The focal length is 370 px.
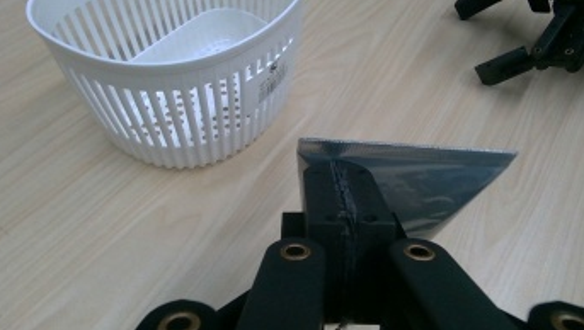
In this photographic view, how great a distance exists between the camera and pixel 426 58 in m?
0.342

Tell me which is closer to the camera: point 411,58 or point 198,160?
point 198,160

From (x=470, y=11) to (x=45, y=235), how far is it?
41.3 centimetres

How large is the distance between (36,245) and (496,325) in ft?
0.813

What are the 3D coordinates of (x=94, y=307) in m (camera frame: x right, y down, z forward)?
(-0.109, 0.078, 0.204)

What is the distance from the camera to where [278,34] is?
0.203 m

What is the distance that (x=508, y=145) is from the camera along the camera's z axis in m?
0.291

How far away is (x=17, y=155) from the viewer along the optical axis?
25.3 cm

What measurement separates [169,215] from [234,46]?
4.64 inches

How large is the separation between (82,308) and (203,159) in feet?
0.357

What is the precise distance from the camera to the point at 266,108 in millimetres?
247

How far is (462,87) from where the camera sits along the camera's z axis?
325 mm

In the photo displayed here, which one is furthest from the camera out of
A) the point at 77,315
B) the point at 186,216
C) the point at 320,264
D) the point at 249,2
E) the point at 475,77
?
the point at 475,77

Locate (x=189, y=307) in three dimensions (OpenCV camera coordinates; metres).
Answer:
(-0.017, 0.023, 0.061)

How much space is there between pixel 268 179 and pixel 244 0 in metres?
0.150

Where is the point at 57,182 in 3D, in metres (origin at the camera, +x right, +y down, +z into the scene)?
(-0.154, 0.012, 0.243)

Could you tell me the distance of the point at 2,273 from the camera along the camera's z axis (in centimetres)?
21.0

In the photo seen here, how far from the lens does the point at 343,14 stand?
369 millimetres

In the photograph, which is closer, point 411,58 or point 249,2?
point 249,2

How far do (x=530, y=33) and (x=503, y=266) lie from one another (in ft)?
0.896

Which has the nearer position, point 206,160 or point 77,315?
point 77,315

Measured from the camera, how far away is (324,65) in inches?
12.83

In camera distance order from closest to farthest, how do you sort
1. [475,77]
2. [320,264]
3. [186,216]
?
[320,264] → [186,216] → [475,77]
